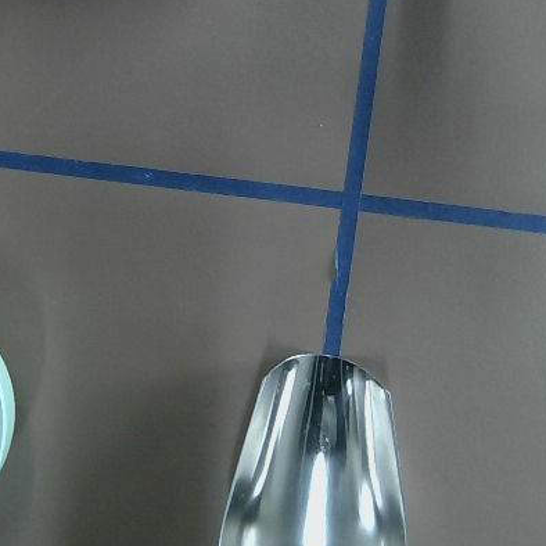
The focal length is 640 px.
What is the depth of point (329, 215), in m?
0.37
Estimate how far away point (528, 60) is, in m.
0.36
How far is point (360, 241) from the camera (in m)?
0.36
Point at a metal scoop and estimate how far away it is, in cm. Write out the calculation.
Pixel: (313, 532)
Opposite edges: (234, 478), (399, 478)
Span in pixels = 399 - 234 = 165 px
Physical span ≈ 9.0 cm
Distance from the camera = focal length · physical span / span in pixels = 640 · 9.0 / 165 = 34.9 cm
